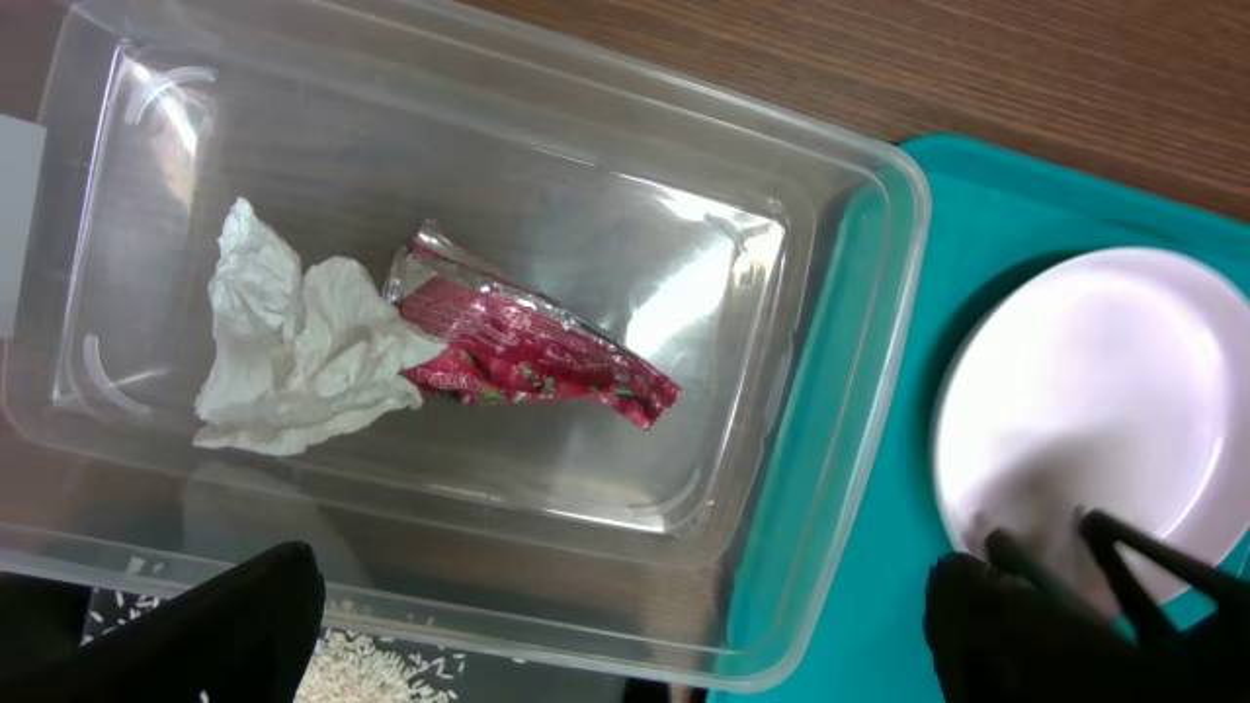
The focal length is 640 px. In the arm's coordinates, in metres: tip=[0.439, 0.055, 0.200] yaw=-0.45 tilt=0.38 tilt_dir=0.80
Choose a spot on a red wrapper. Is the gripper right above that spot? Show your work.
Red wrapper: pixel (528, 354)
Spot straight below the gripper: (572, 396)
Error right in the picture ≈ -0.019 m
Error up in the picture ≈ 0.018 m
Picture right, in the arm's axes = (cos(yaw), sin(yaw)) = (cos(-0.45), sin(-0.45)) = (0.900, -0.435)
Picture up, in the arm's axes = (-sin(yaw), cos(yaw)) = (0.435, 0.900)
Move = error right · picture right + error up · picture up = -0.019 · (0.900, -0.435) + 0.018 · (0.435, 0.900) = (-0.009, 0.024) m
Target = tip + move = (0.439, 0.055) + (-0.009, 0.024) = (0.430, 0.079) m
Length of the move = √((-0.009)² + 0.024²) = 0.026 m
Lined up (within 0.02 m)? 0.026 ≥ 0.02, so no
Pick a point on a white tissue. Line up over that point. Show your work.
White tissue: pixel (319, 344)
Spot straight below the gripper: (572, 396)
Error right in the picture ≈ -0.095 m
Error up in the picture ≈ 0.023 m
Picture right, in the arm's axes = (cos(yaw), sin(yaw)) = (cos(-0.45), sin(-0.45)) = (0.900, -0.435)
Picture up, in the arm's axes = (-sin(yaw), cos(yaw)) = (0.435, 0.900)
Move = error right · picture right + error up · picture up = -0.095 · (0.900, -0.435) + 0.023 · (0.435, 0.900) = (-0.075, 0.062) m
Target = tip + move = (0.439, 0.055) + (-0.075, 0.062) = (0.364, 0.117) m
Length of the move = √((-0.075)² + 0.062²) = 0.097 m
Lined up before moving (within 0.02 m)? 0.097 ≥ 0.02, so no
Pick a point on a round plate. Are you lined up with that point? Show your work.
Round plate: pixel (1096, 397)
Spot straight below the gripper: (572, 396)
Error right in the picture ≈ 0.266 m
Error up in the picture ≈ -0.007 m
Picture right, in the arm's axes = (cos(yaw), sin(yaw)) = (cos(-0.45), sin(-0.45)) = (0.900, -0.435)
Picture up, in the arm's axes = (-sin(yaw), cos(yaw)) = (0.435, 0.900)
Move = error right · picture right + error up · picture up = 0.266 · (0.900, -0.435) + (-0.007) · (0.435, 0.900) = (0.236, -0.122) m
Target = tip + move = (0.439, 0.055) + (0.236, -0.122) = (0.675, -0.067) m
Length of the move = √(0.236² + (-0.122)²) = 0.266 m
Lined up (within 0.02 m)? 0.266 ≥ 0.02, so no
